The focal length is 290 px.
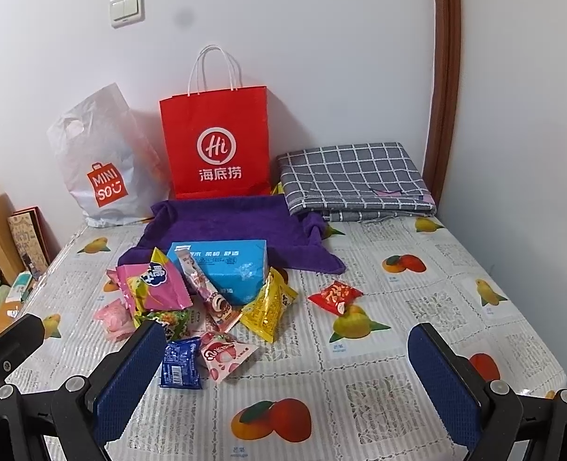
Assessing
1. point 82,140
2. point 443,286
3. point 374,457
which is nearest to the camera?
point 374,457

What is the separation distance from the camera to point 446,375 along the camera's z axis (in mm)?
72

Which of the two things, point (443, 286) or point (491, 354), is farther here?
point (443, 286)

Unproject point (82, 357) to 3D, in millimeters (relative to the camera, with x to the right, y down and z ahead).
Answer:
(-282, 173, 301)

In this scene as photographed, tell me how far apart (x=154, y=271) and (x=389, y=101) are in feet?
2.216

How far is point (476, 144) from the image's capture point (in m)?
0.576

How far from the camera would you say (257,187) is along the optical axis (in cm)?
64.5

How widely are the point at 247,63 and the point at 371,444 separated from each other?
73.1cm

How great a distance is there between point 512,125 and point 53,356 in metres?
0.933

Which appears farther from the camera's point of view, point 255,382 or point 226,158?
point 226,158

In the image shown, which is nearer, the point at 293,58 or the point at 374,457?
the point at 374,457

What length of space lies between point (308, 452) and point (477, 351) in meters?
0.249

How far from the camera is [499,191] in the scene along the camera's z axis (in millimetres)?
519

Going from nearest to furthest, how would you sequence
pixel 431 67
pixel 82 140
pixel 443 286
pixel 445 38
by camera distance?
1. pixel 443 286
2. pixel 82 140
3. pixel 445 38
4. pixel 431 67

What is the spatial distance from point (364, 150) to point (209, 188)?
1.309 ft

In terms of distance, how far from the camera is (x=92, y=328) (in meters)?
0.350

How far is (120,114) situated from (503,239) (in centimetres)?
89.3

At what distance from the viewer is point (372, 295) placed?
0.412 meters

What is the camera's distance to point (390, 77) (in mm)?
631

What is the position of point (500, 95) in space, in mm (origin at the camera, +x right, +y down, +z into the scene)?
(476, -304, 449)

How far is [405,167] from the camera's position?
0.684 metres

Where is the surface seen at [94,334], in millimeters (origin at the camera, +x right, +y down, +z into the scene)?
(-281, 151, 340)

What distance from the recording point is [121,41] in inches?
19.98
